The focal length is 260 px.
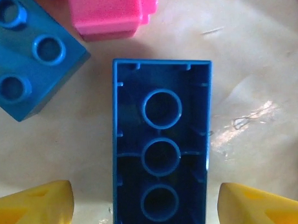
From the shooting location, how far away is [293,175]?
0.12 meters

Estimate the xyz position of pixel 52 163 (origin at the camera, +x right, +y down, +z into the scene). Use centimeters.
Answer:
(-3.8, 2.0, 10.1)

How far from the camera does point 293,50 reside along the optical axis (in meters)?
0.11

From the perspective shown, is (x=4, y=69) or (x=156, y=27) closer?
(x=4, y=69)

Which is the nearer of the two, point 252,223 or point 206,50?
point 252,223

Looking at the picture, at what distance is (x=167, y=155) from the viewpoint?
0.300ft

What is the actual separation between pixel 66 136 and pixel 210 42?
6.9cm

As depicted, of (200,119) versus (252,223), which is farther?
(200,119)

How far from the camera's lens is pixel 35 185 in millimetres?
101

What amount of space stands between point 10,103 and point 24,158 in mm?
32

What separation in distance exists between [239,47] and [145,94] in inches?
1.85

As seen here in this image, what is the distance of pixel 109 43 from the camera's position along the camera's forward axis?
98 millimetres

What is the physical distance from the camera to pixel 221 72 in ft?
0.35

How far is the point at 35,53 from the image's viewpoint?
2.93 inches

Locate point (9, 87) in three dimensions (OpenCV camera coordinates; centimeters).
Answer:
(-4.3, -0.8, 7.8)

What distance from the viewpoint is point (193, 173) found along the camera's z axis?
3.59 inches

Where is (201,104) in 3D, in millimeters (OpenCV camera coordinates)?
(18, -3, 87)

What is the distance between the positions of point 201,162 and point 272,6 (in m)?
0.07

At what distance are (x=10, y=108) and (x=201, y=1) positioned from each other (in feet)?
0.27

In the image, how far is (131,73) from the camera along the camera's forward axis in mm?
90
